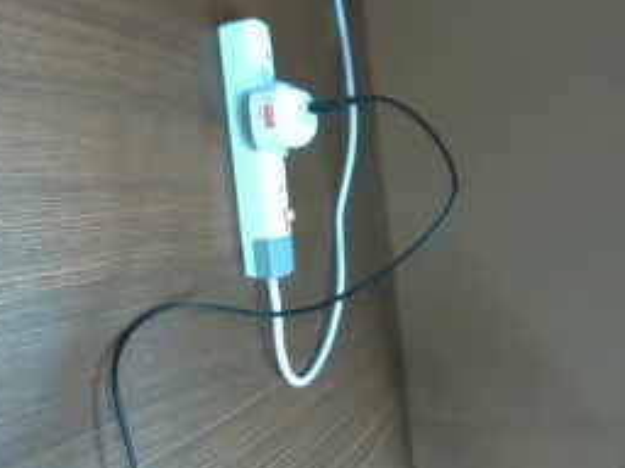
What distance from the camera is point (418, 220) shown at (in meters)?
1.012

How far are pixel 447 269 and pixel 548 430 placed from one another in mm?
221

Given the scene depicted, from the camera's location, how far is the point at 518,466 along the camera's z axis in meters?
0.995

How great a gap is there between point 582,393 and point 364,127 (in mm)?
397

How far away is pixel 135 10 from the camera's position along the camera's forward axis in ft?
1.665

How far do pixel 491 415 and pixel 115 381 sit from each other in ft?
2.147

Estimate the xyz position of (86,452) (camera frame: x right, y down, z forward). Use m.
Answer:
(-0.124, 0.120, 0.420)

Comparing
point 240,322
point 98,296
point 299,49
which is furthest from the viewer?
point 299,49

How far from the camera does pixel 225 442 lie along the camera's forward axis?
57.0 centimetres

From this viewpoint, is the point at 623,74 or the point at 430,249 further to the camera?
the point at 430,249

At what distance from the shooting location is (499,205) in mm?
976

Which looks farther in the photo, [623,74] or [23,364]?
[623,74]

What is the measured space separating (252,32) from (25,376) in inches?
13.47

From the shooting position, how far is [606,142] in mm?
930

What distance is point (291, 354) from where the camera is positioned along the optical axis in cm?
69.3

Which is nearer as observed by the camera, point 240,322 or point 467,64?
point 240,322

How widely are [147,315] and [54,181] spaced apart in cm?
11.3

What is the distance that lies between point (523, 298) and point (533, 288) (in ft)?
0.052

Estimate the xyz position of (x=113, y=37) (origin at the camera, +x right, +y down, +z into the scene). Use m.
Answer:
(-0.124, -0.122, 0.480)

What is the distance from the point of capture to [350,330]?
846 millimetres

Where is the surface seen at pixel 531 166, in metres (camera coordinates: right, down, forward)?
(0.248, -0.077, 0.960)

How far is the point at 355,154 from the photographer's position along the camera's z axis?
3.014 ft

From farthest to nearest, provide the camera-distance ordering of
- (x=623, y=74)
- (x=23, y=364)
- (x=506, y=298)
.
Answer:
(x=506, y=298) → (x=623, y=74) → (x=23, y=364)
